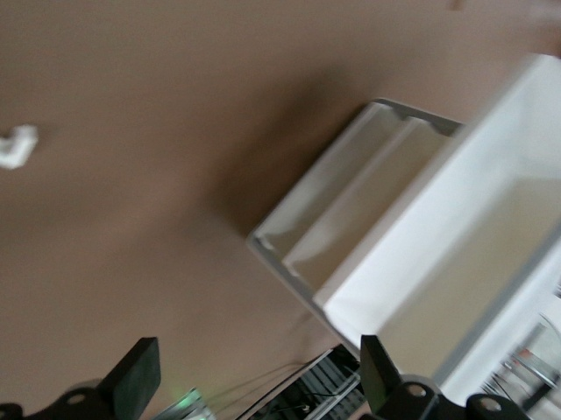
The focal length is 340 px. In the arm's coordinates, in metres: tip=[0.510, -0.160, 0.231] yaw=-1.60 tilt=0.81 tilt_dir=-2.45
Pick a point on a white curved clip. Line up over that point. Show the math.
White curved clip: pixel (16, 148)
Spot straight below the gripper: (127, 157)
Error right in the image ≈ -0.074 m
Error up in the image ≈ 0.041 m
Image right, in the arm's axes = (cos(yaw), sin(yaw)) = (cos(-1.60), sin(-1.60)) = (-0.029, -1.000)
Image up, in the arm's axes = (-sin(yaw), cos(yaw)) = (1.000, -0.029)
Move = error right × image right + error up × image up = -0.074 × (-0.029, -1.000) + 0.041 × (1.000, -0.029) = (0.043, 0.073) m
New position = tip + move = (0.510, -0.160) + (0.043, 0.073) = (0.553, -0.087) m
Distance to move = √(0.043² + 0.073²) = 0.085 m
Lined up to begin with (within 0.02 m)? 0.085 ≥ 0.02, so no
